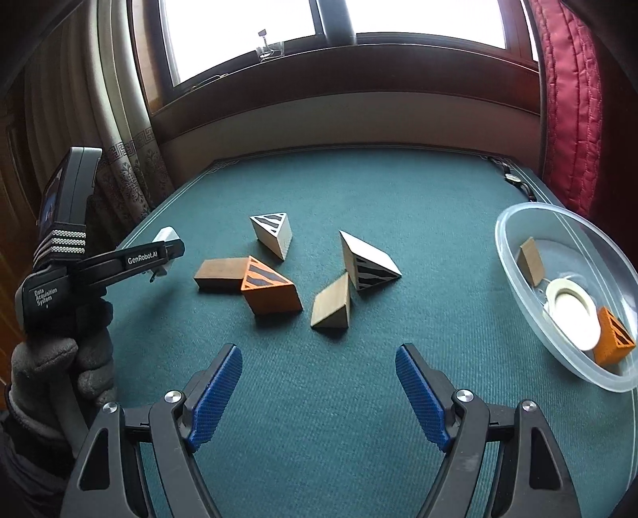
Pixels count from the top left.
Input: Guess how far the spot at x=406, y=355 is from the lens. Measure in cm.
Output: ~10 centimeters
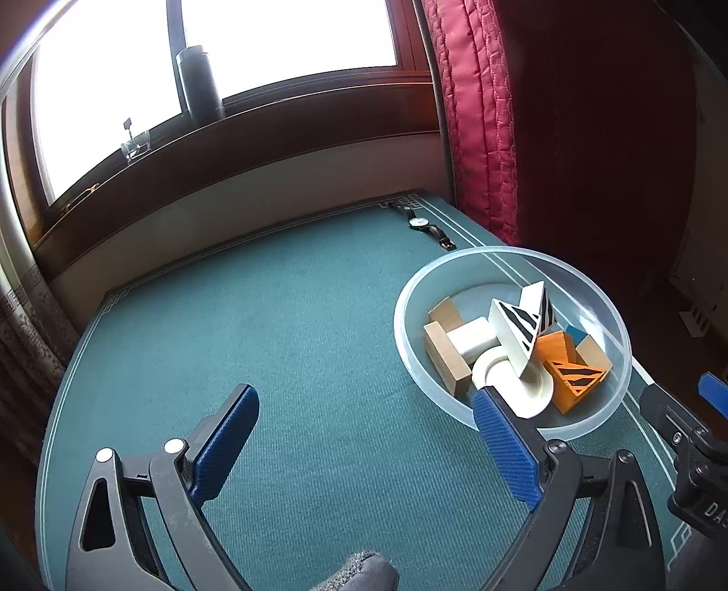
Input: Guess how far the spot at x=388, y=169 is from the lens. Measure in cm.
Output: ~52 centimeters
